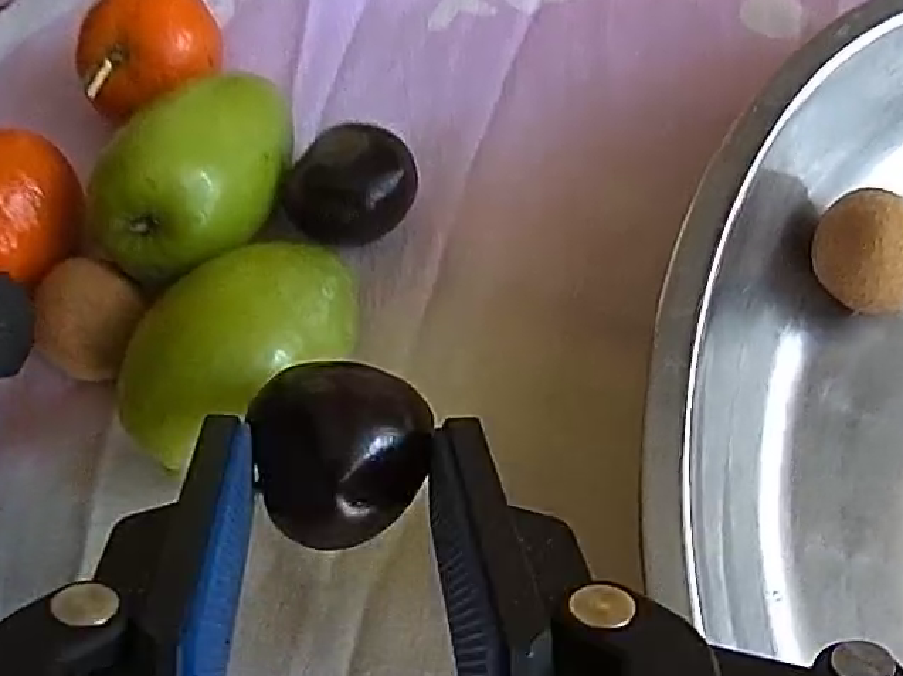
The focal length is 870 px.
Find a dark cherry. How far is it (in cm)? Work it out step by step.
Location: (342, 437)
Edge pixels: (331, 362), (359, 543)
Apparent size = √((359 − 331)² + (543 − 362)²) = 183 px
Real size ≈ 2.7 cm
Distance from the camera = focal length × real size / apparent size = 870 × 2.7 / 183 = 12.8 cm
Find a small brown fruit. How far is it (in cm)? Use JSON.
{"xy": [869, 244], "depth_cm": 14.6}
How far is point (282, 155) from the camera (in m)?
0.187
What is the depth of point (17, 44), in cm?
24.8
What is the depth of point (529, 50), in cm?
21.2
